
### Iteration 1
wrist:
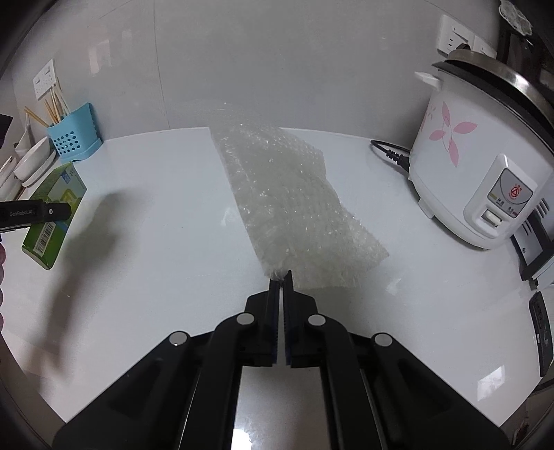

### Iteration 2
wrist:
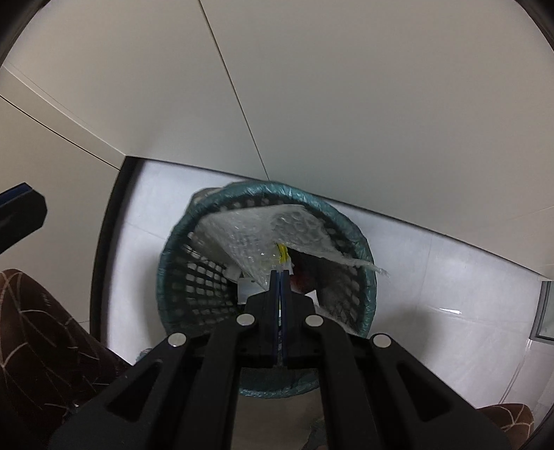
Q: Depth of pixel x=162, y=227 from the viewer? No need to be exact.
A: Estimated at 54 centimeters.
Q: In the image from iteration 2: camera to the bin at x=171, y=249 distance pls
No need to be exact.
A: It's roughly 26 centimeters from the lens.
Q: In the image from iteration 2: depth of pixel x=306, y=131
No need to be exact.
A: Looks like 21 centimeters.
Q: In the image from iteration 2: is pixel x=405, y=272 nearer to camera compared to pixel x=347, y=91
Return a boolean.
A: false
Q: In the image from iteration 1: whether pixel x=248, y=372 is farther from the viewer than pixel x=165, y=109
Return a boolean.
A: false
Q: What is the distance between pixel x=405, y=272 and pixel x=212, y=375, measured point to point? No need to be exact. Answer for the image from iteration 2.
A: ~52 centimeters
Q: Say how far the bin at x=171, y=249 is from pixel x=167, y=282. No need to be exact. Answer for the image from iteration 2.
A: 5 centimeters
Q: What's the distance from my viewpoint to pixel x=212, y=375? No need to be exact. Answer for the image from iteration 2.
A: 5 centimeters.
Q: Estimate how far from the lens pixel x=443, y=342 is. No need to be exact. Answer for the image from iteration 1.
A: Maybe 14 centimeters.
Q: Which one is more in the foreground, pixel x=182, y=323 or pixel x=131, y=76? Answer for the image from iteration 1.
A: pixel x=182, y=323
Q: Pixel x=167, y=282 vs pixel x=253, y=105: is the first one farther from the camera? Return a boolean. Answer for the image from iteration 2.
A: true
